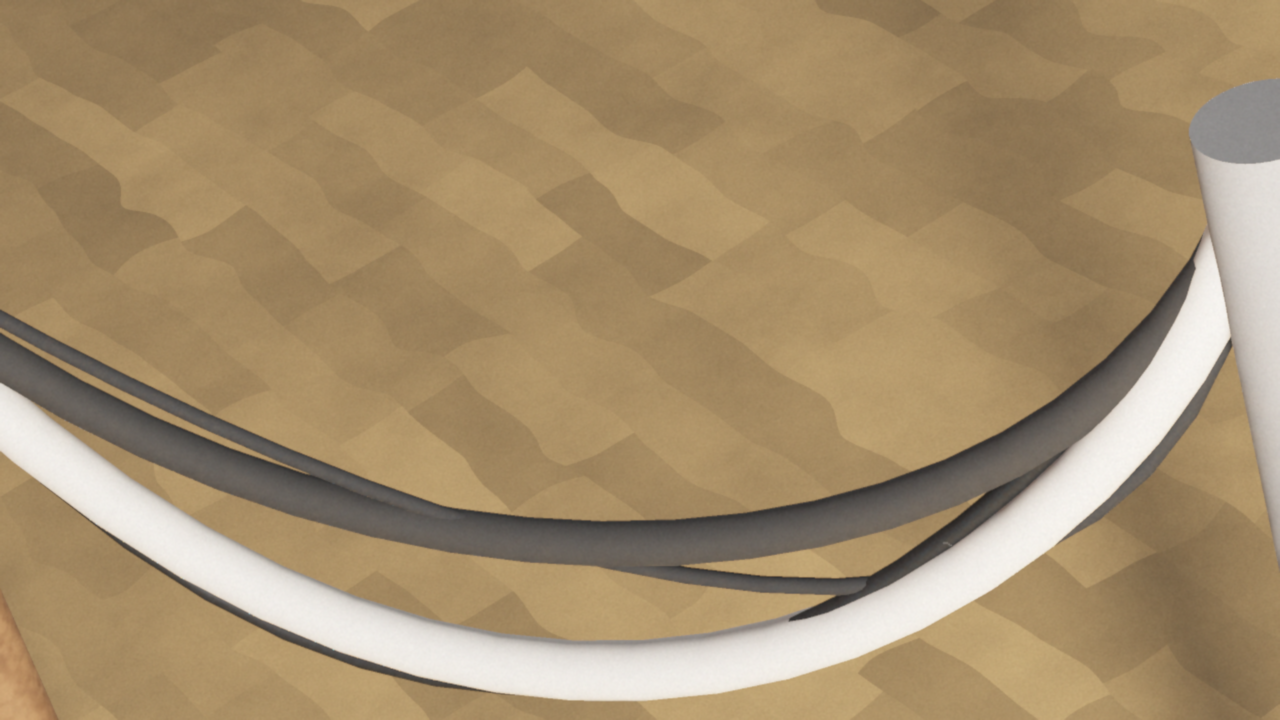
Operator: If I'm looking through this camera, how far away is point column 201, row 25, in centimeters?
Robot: 159.3 cm.
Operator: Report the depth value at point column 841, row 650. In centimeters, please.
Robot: 77.9 cm.
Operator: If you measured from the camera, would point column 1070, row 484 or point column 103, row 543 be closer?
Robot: Point column 1070, row 484.
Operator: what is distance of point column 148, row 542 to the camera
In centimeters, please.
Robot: 83.3 cm.
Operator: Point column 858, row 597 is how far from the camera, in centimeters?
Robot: 77.4 cm.
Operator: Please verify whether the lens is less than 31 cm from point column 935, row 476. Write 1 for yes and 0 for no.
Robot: 0
